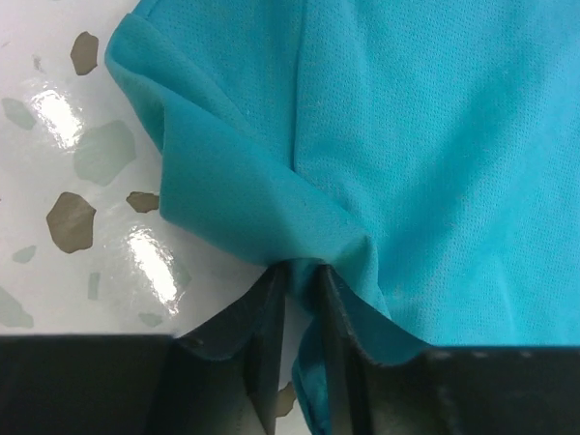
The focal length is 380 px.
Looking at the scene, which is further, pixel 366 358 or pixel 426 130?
pixel 426 130

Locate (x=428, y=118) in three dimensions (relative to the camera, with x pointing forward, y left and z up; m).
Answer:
(0.153, -0.056, 0.040)

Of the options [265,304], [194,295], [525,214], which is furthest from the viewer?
[525,214]

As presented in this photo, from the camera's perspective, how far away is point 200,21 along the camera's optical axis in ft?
0.44

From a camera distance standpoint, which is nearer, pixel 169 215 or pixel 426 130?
pixel 169 215

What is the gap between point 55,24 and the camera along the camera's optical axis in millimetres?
127

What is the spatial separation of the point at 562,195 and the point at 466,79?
0.244ft

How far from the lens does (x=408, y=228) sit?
15.5cm

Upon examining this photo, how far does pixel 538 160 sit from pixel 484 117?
1.42 inches

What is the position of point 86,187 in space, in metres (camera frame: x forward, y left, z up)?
(0.135, 0.071, 0.011)

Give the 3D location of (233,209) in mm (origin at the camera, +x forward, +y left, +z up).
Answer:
(127, 19, 3)

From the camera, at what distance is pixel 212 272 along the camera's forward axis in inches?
5.79

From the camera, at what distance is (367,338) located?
7.6cm

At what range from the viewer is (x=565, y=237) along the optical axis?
0.17 m

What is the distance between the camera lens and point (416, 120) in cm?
15.2

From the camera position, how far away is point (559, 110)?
0.543ft

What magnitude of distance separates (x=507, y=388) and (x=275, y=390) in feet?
0.38

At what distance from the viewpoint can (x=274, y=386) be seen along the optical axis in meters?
0.13

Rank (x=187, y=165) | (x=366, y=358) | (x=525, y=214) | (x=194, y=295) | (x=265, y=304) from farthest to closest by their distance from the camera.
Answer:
1. (x=525, y=214)
2. (x=194, y=295)
3. (x=187, y=165)
4. (x=265, y=304)
5. (x=366, y=358)

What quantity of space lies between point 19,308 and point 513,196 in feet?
0.66

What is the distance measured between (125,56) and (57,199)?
0.05 metres

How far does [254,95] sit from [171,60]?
0.03 m
